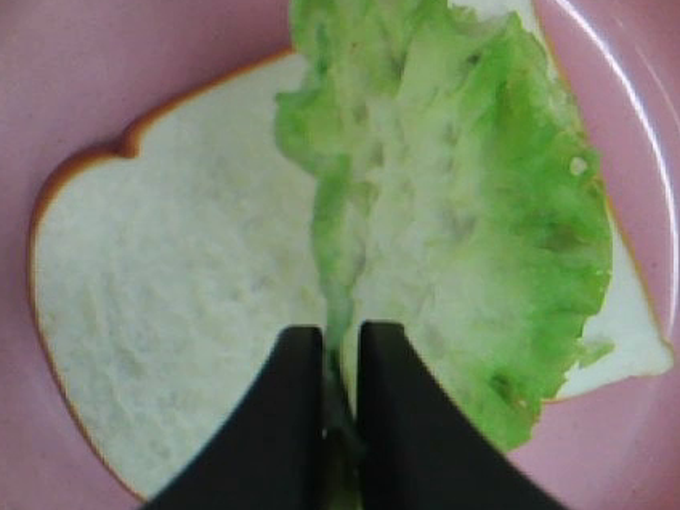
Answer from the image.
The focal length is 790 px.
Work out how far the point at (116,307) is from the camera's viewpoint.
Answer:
About 17.1cm.
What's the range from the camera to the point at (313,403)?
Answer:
About 9.6cm.
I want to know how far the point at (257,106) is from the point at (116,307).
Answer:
About 5.2cm.
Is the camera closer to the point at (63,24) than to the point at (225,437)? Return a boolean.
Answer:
False
